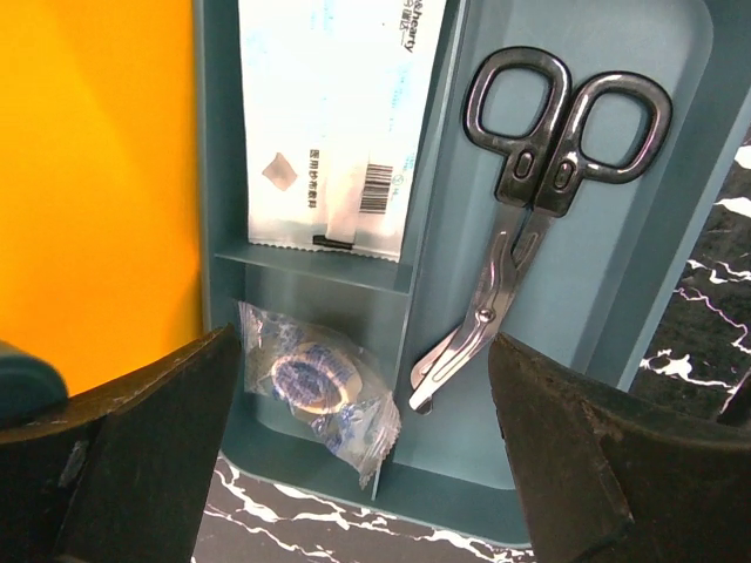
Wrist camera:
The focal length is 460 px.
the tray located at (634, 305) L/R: Right
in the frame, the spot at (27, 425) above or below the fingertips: Below
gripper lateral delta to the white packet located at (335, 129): Left: 0.4 inches
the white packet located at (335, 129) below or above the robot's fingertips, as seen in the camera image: Above
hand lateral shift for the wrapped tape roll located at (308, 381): Left: 0.9 inches
